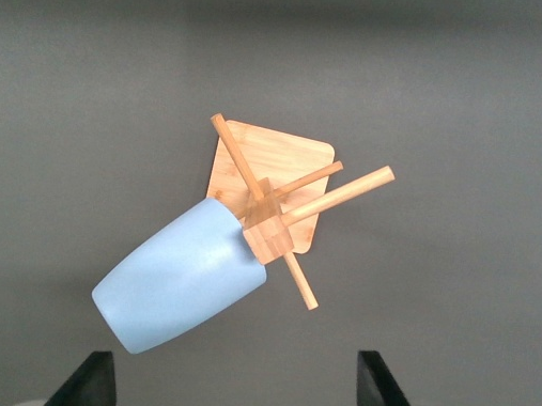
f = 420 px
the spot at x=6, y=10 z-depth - 55.8 centimetres
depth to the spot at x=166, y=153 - 58.9 centimetres
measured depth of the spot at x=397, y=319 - 63.0 centimetres
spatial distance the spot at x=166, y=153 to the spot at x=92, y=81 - 14.1 centimetres
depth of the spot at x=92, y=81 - 57.3 centimetres
